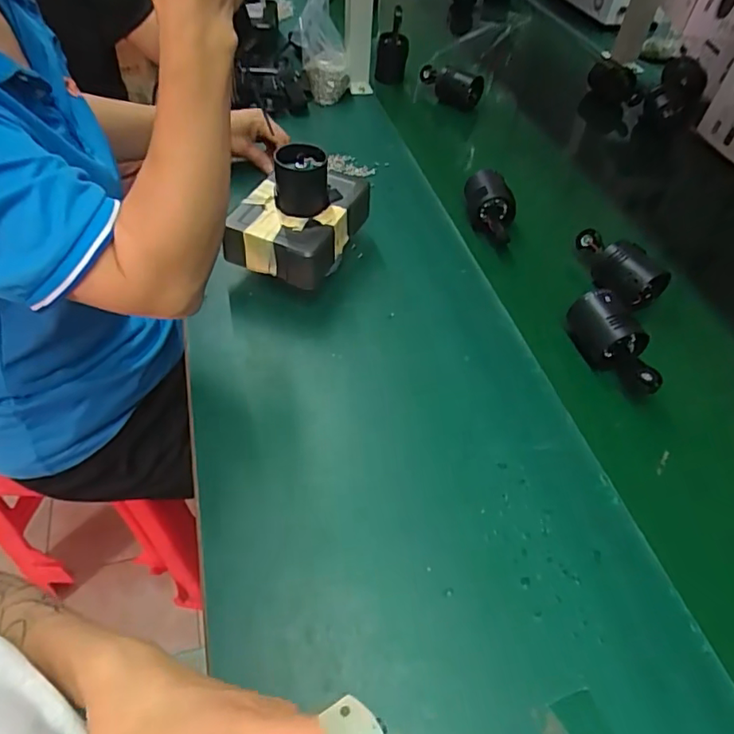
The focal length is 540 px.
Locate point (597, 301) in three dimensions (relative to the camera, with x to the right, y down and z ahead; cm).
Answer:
(23.9, -6.8, 56.1)

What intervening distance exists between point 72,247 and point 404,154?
57.9 centimetres

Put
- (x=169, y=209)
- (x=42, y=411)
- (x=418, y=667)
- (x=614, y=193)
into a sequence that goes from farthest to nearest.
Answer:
(x=614, y=193), (x=42, y=411), (x=169, y=209), (x=418, y=667)

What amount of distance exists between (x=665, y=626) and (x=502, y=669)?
0.127m

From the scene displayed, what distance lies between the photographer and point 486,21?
5.242 feet

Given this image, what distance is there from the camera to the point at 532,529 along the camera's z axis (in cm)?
44.1

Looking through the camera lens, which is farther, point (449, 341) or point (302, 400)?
point (449, 341)

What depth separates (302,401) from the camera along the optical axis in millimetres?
515

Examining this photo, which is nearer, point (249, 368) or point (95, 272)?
point (95, 272)

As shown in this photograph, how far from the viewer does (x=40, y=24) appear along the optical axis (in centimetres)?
54.8

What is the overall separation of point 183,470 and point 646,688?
20.74 inches

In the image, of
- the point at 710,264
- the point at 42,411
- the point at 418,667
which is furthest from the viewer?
the point at 710,264

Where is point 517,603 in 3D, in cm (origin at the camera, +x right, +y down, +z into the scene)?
(11.2, 17.6, 40.3)

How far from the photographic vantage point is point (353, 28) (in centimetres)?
93.7

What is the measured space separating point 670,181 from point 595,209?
0.504ft

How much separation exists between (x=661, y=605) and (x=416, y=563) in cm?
18.5

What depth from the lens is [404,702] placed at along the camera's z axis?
358 millimetres

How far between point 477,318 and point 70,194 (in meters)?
0.400

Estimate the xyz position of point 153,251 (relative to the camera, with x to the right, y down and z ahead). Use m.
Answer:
(-0.168, -0.091, 0.426)

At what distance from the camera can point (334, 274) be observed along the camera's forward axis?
0.636 metres

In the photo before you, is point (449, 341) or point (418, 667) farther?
point (449, 341)

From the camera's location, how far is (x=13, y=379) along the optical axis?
1.868 feet

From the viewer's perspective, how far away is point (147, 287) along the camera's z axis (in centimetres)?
44.0
